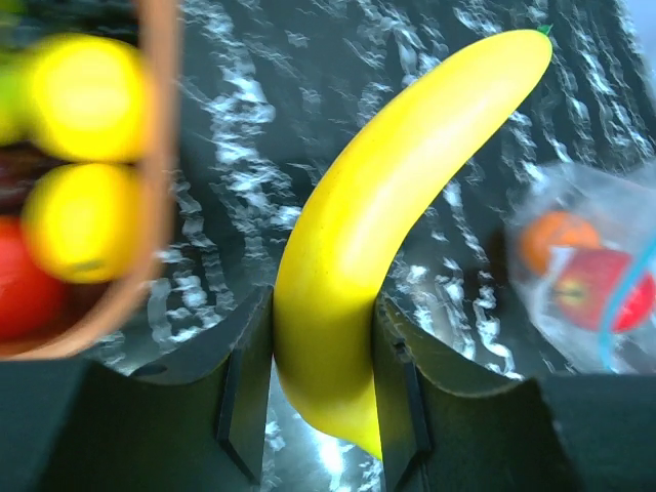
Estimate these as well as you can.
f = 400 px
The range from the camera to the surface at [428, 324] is 43.0 cm.
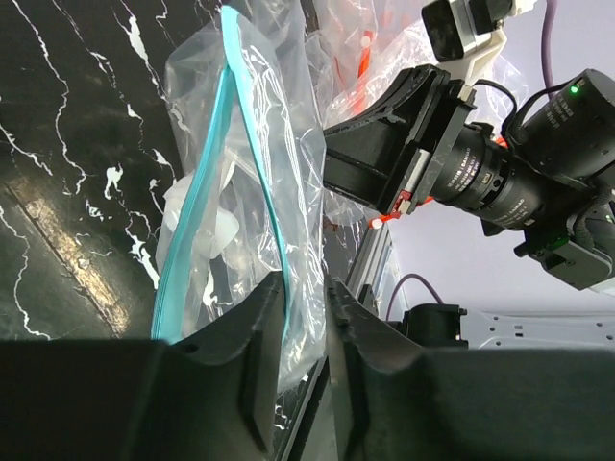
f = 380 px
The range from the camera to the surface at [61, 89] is 20.1 cm.
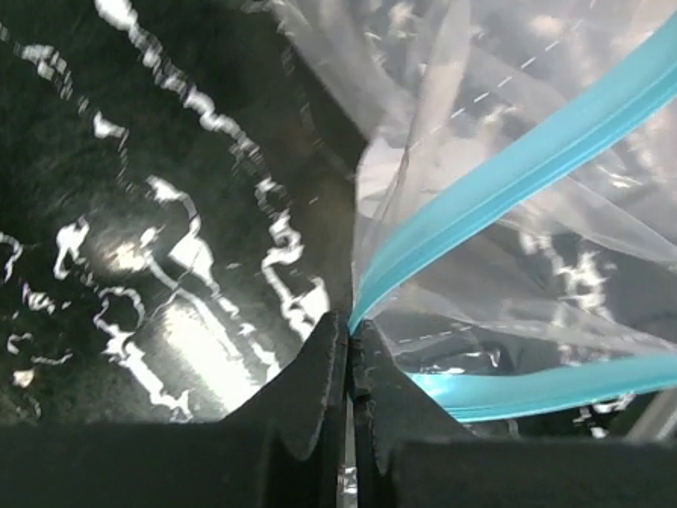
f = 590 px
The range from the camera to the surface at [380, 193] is 29.6 cm.
